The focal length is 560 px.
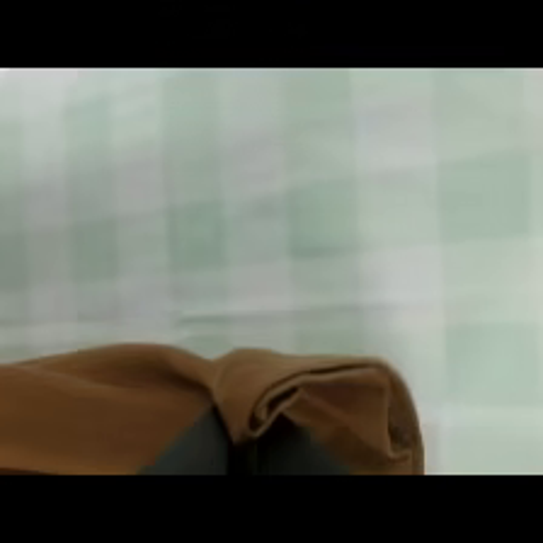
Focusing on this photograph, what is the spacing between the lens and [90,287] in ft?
1.202

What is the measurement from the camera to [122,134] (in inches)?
13.96

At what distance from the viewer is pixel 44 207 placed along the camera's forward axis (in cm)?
38.2

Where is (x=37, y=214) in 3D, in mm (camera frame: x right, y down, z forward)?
(-137, -60, 384)

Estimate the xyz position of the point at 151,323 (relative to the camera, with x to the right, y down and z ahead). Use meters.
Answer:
(-0.053, 0.014, 0.347)

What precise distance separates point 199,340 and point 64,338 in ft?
0.339

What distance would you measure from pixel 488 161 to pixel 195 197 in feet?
0.525

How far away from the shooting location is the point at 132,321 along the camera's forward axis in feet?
1.159

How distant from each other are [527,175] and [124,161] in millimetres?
229

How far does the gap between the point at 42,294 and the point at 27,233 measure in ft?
0.145

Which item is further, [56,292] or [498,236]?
[56,292]

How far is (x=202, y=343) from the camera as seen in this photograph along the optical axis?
333 millimetres

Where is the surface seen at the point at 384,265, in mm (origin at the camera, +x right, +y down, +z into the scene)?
(77, -19, 289)

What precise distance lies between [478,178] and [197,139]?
0.158 m

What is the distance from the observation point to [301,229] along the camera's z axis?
307 millimetres

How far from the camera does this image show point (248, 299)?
321 mm

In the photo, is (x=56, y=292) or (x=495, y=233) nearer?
(x=495, y=233)

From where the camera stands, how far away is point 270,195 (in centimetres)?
31.4

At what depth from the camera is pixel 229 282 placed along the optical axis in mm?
325

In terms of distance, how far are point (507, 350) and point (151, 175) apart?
0.224 meters
